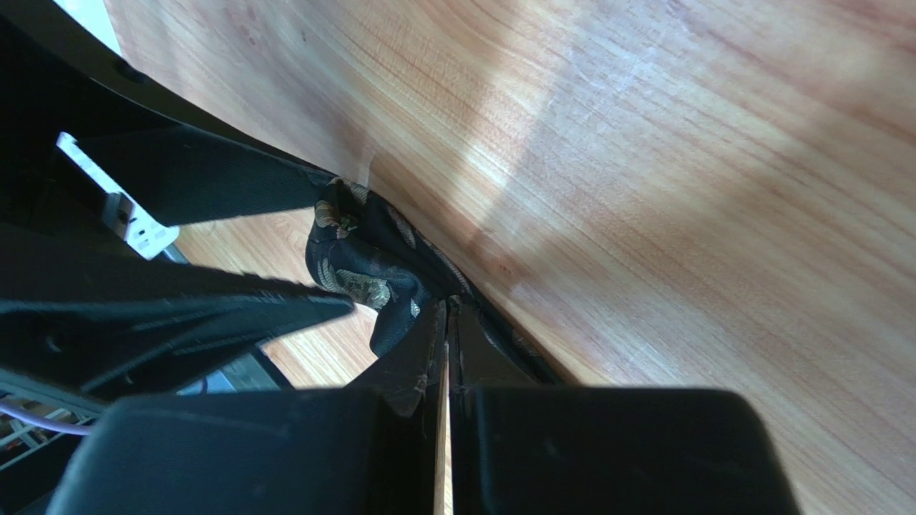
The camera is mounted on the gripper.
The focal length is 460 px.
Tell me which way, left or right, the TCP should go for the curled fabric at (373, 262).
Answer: left
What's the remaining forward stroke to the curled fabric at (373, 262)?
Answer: 2.0 cm
